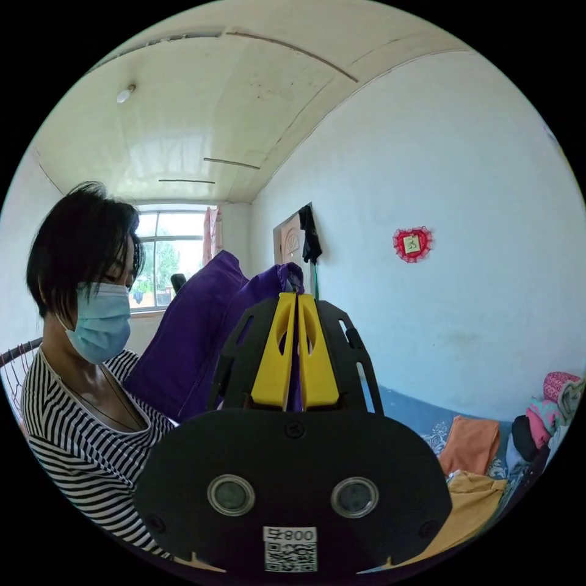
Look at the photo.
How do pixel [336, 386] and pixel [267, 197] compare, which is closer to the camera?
pixel [336, 386]

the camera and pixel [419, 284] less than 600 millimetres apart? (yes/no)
no

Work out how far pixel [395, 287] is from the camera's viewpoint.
1189 millimetres

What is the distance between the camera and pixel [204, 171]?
2294 millimetres

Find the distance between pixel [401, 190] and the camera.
1001 millimetres

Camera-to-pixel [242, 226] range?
3621 millimetres

